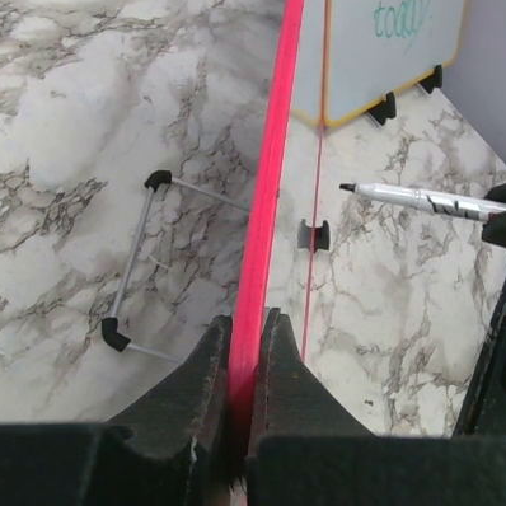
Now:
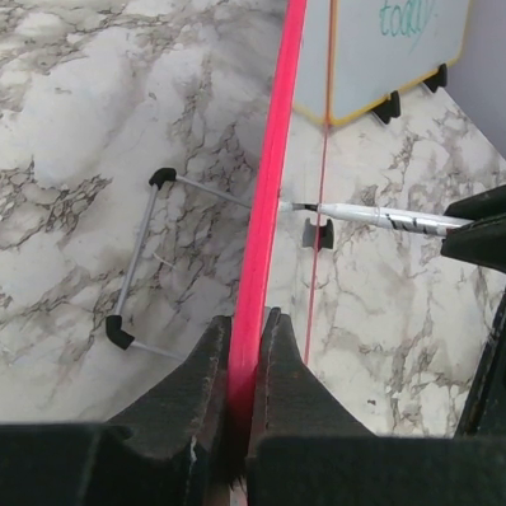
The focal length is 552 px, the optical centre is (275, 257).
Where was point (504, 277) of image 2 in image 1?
[503, 276]
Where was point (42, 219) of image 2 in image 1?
[38, 222]
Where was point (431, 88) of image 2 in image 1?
[427, 89]
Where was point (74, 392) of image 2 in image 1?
[70, 394]
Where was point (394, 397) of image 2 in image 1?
[392, 397]
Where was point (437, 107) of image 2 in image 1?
[433, 108]
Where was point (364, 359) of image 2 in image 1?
[361, 359]
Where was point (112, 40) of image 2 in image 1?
[107, 43]
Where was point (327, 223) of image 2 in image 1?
[323, 224]
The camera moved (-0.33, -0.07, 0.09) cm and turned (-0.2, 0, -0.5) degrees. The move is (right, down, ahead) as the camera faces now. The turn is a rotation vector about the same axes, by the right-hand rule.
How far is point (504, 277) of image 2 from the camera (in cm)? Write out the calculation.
Same point in image 1: (503, 276)
Lens distortion: small
With the camera's turn undone = (503, 276) rotated by (0.2, 0, 0.5) degrees = (503, 276)
Shift in x = 503 − 504 = -1 px, too small to triangulate
Estimated depth ≈ 68.3 cm
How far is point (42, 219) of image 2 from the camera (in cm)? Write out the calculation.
Same point in image 1: (38, 222)
Lens distortion: small
With the camera's turn undone = (38, 222) rotated by (0.2, 0, 0.5) degrees = (38, 218)
Shift in x = 38 − 42 = -4 px, too small to triangulate
Estimated depth ≈ 37.5 cm
